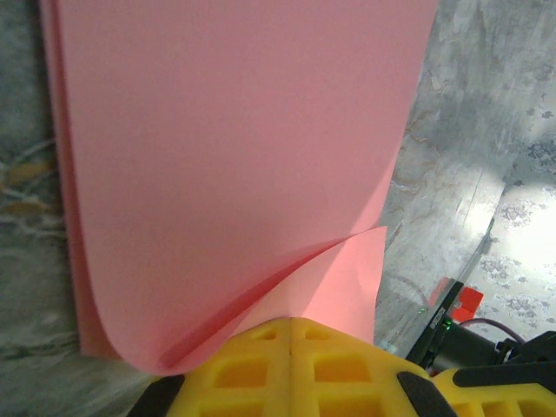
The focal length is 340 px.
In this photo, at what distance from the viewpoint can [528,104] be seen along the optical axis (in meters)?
0.383

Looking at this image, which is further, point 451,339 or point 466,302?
point 466,302

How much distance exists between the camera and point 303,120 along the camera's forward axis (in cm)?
7.1

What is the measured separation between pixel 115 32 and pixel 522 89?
1.187 feet

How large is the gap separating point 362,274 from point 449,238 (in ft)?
0.631

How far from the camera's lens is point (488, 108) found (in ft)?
0.705

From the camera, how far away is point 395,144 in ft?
0.375

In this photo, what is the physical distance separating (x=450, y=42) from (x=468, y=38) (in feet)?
0.075

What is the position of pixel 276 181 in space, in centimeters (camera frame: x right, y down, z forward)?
(-0.1, -0.6, 7.1)

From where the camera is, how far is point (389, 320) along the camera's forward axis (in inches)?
8.30

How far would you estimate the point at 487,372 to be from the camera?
0.377 feet

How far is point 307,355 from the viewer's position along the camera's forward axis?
2.72 inches

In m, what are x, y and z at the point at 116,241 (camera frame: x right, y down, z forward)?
(-0.023, 0.004, 0.047)

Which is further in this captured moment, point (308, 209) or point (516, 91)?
point (516, 91)

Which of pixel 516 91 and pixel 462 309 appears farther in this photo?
pixel 462 309

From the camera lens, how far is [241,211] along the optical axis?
66mm

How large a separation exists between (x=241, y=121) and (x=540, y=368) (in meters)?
0.127

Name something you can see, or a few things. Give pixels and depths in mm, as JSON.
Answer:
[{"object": "sheet", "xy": [234, 130], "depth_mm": 58}]
